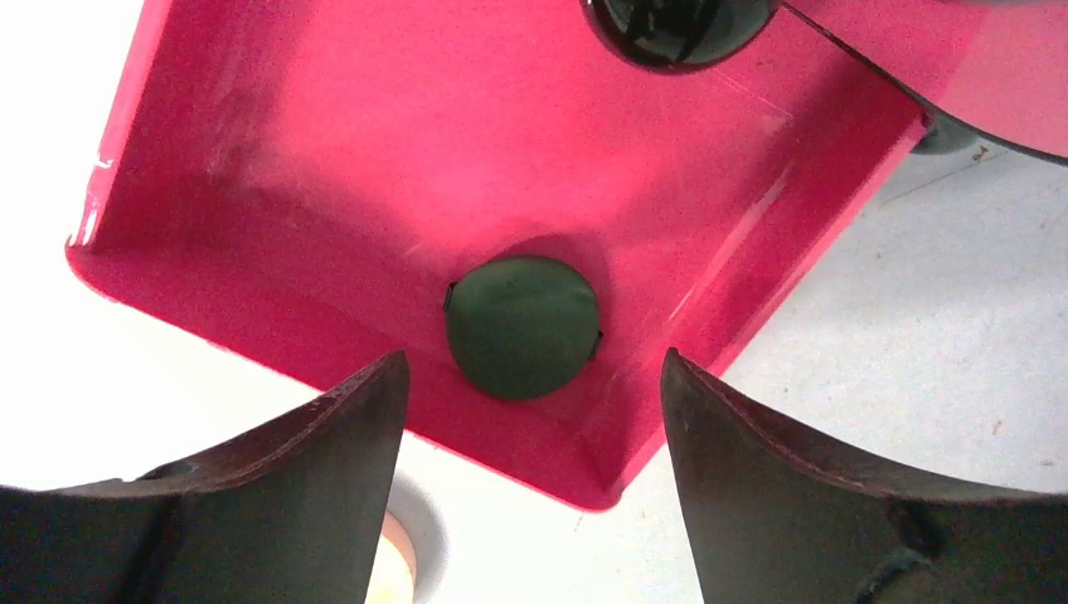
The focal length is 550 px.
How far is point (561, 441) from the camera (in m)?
0.19
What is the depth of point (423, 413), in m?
0.16
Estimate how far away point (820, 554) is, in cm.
6.6
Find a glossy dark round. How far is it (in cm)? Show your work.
Location: (520, 307)
Opposite edges: (449, 337), (597, 319)
Span in the image = sqrt((597 - 449)**2 + (337 - 319)**2) = 149 px
Actual span ~ 5.0 cm
Depth = focal length * actual span / span in the image = 550 * 5.0 / 149 = 18.5 cm
